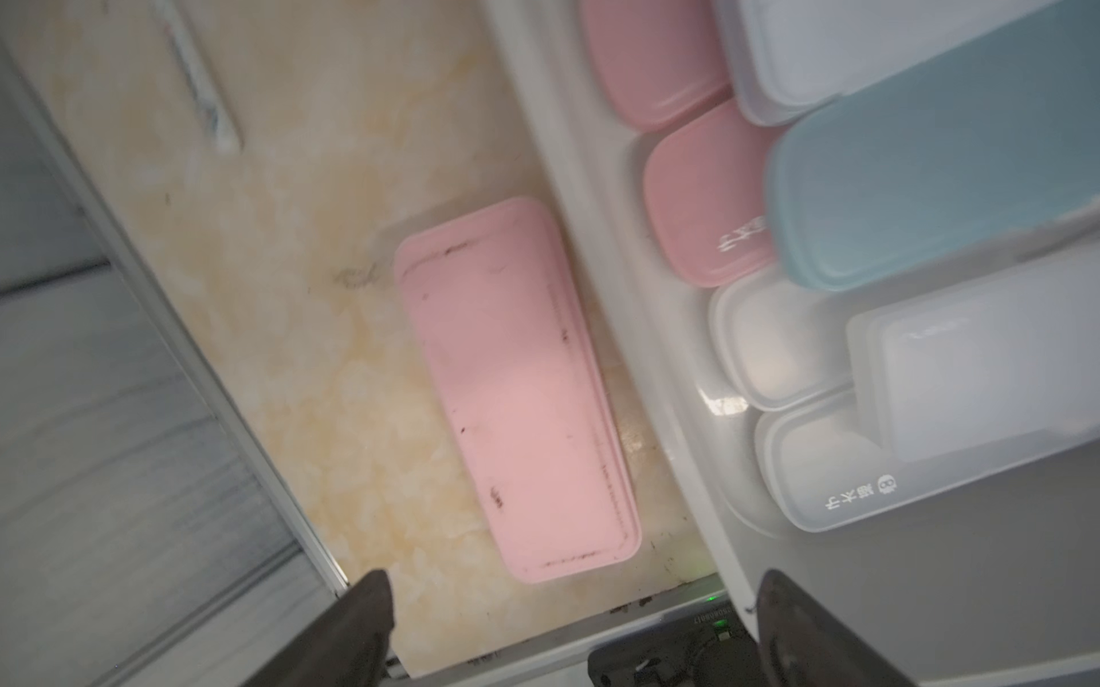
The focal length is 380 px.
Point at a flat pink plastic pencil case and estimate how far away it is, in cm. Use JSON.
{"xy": [518, 392], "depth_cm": 21.1}
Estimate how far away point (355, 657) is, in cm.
7.7
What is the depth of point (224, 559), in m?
0.28
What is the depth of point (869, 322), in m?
0.18
